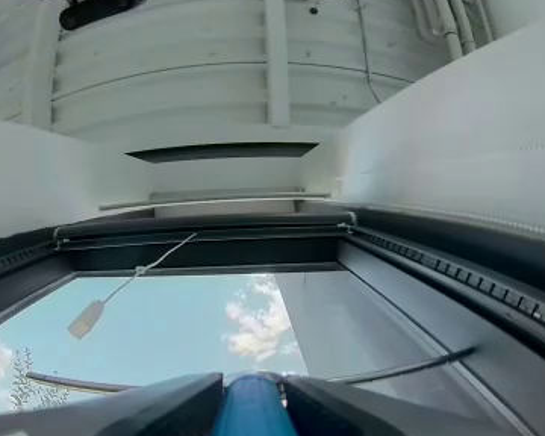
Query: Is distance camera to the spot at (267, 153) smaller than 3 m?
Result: Yep
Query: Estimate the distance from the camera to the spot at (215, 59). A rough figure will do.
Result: Approximately 1.4 m
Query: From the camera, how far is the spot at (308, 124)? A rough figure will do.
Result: Approximately 1.4 m
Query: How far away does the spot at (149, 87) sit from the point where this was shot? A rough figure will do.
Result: Approximately 1.4 m
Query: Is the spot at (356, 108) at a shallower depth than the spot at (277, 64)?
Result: Nope
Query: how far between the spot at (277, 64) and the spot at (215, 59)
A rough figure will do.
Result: Approximately 0.4 m
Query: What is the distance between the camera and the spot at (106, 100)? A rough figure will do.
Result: Approximately 1.3 m
